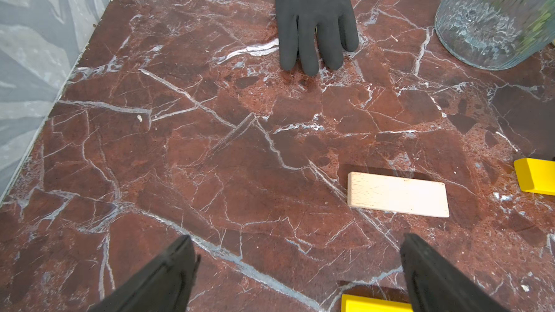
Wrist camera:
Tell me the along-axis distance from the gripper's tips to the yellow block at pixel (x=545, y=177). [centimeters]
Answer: 9.9 centimeters
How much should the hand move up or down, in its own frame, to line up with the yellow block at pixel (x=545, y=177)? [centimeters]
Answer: Down 4.6 centimeters
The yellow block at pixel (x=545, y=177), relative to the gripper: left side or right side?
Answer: Right
